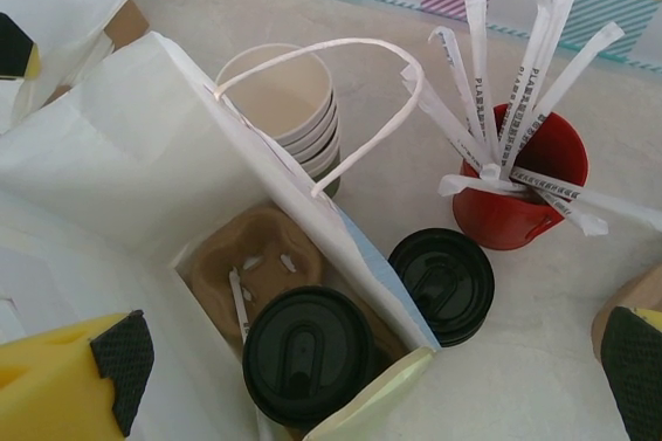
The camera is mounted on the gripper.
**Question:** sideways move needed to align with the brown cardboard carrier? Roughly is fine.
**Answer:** left: 117 millimeters

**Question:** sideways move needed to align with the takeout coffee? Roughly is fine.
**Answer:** left: 42 millimeters

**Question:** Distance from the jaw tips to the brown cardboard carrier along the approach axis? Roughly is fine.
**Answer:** roughly 293 millimeters

